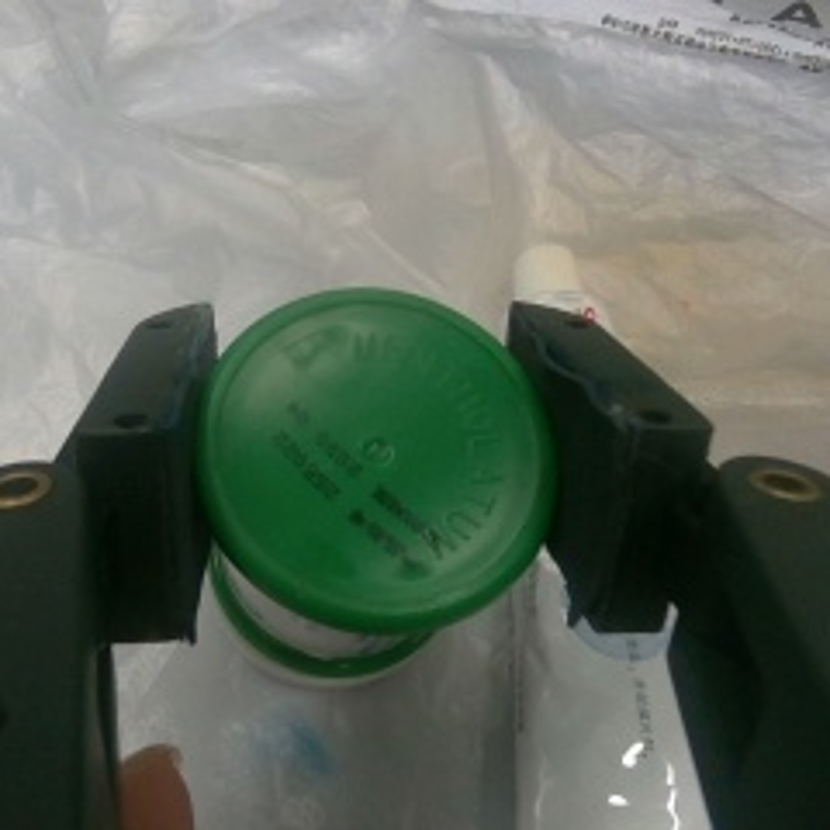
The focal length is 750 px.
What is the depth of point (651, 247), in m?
0.182
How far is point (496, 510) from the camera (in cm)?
7.4
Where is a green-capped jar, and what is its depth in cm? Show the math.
Pixel: (375, 458)
Opposite edges: (198, 463), (551, 463)
Apparent size = 551 - 198 = 353 px
Physical size: about 3.6 cm
Distance from the camera = focal length * physical size / apparent size = 750 * 3.6 / 353 = 7.6 cm
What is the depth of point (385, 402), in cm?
7.8
